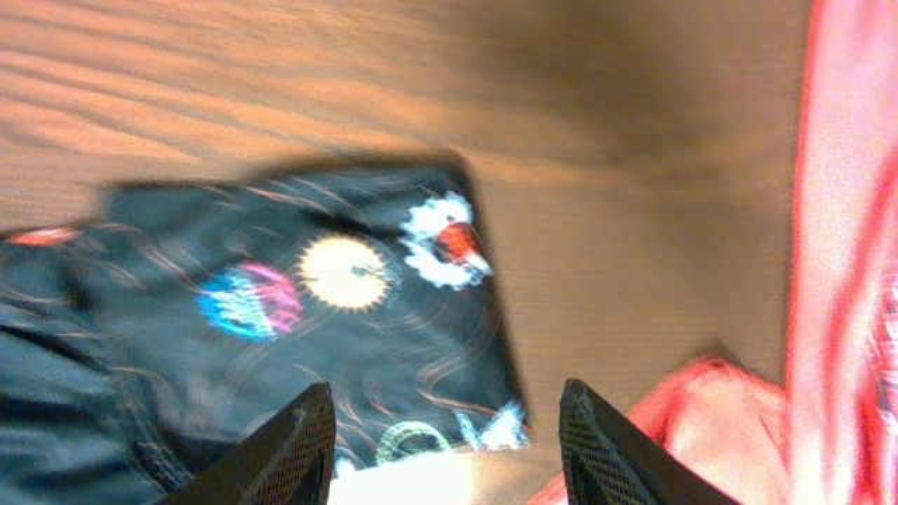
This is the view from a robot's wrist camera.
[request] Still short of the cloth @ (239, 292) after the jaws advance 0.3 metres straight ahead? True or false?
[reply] False.
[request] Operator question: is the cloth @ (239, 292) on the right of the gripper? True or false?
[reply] False.
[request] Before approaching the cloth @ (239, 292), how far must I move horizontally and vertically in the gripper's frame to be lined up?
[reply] Left by 0.115 metres; down by 0.055 metres.
